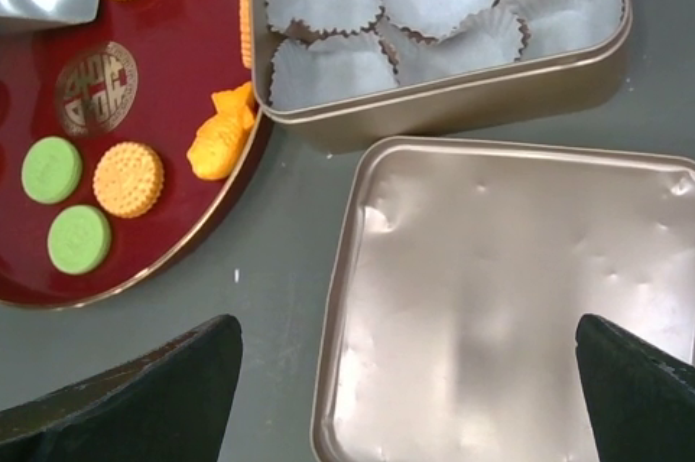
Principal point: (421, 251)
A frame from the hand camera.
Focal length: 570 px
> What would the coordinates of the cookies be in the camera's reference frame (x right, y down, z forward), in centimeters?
(-18.3, -4.5, 34.9)
